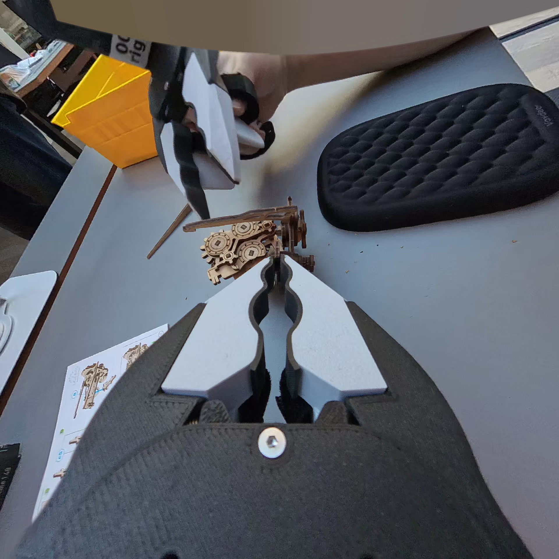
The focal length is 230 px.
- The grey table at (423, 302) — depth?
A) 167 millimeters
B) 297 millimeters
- A) 167 millimeters
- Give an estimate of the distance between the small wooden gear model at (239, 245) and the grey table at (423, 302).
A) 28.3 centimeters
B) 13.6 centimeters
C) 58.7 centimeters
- B) 13.6 centimeters
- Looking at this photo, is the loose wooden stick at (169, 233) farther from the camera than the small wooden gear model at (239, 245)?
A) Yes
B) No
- A) Yes
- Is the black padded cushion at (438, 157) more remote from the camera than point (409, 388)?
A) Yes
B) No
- A) Yes
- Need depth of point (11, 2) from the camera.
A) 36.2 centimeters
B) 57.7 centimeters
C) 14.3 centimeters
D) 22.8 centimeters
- C) 14.3 centimeters
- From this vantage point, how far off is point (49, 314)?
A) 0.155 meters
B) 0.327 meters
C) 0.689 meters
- B) 0.327 meters
